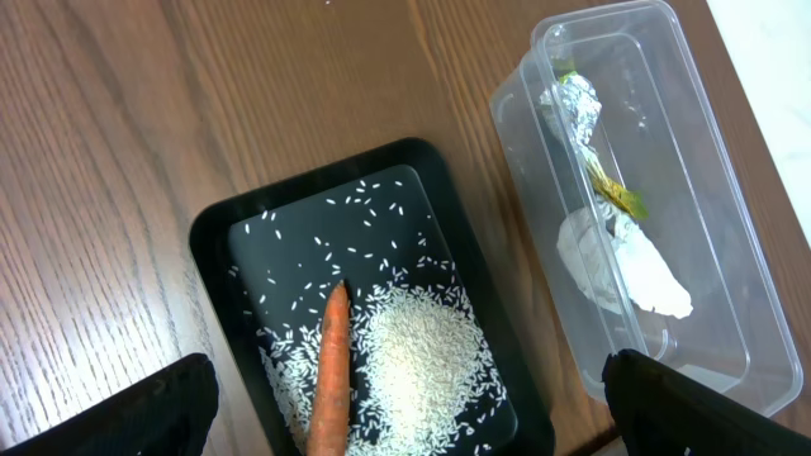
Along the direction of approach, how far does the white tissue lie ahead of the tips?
0.223 m
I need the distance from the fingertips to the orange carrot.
0.226 m
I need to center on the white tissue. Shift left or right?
Right
